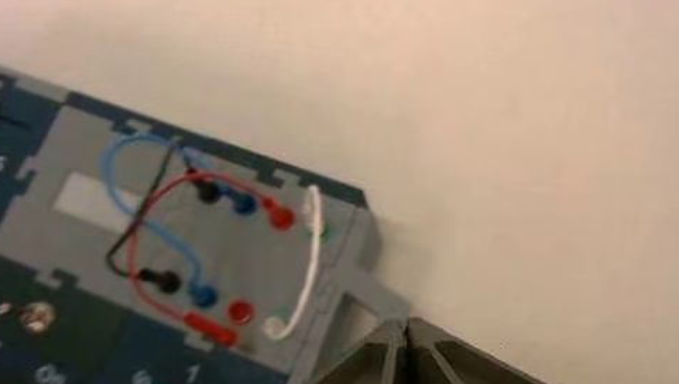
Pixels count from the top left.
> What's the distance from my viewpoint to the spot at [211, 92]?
46.9 centimeters
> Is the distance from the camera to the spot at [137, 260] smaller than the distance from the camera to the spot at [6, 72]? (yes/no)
yes
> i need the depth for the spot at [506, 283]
39.7 centimeters
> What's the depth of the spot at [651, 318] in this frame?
37.4 centimeters
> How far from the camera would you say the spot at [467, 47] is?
45.0 centimeters
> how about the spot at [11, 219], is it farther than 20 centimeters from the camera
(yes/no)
yes
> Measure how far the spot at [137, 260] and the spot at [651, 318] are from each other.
32.2 centimeters
